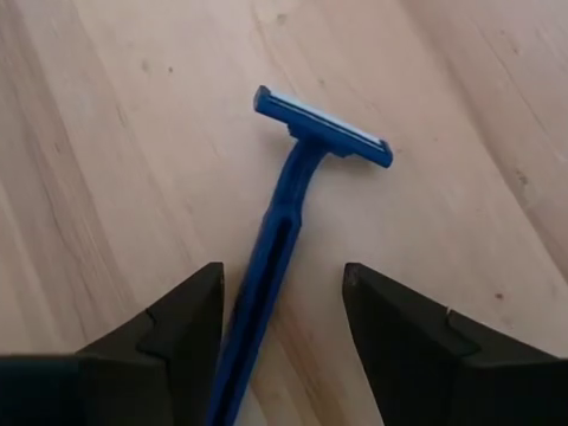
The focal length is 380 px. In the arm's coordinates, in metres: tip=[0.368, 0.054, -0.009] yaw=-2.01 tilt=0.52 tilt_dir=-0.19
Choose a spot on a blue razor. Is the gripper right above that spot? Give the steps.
Blue razor: at (286, 225)
Where the gripper would land: (287, 283)
Gap right in the image ≈ 0.001 m
Gap up in the image ≈ 0.017 m
Image right, in the arm's axes = (cos(yaw), sin(yaw)) = (cos(-2.01), sin(-2.01)) = (-0.425, -0.905)
Image up, in the arm's axes = (-sin(yaw), cos(yaw)) = (0.905, -0.425)
Move = gap right · image right + gap up · image up = 0.001 · (-0.425, -0.905) + 0.017 · (0.905, -0.425) = (0.015, -0.008) m
New position = tip + move = (0.368, 0.054) + (0.015, -0.008) = (0.383, 0.046) m
Length of the move = √(0.015² + (-0.008)²) = 0.017 m
Lined up (within 0.02 m)? 0.017 < 0.02, so yes
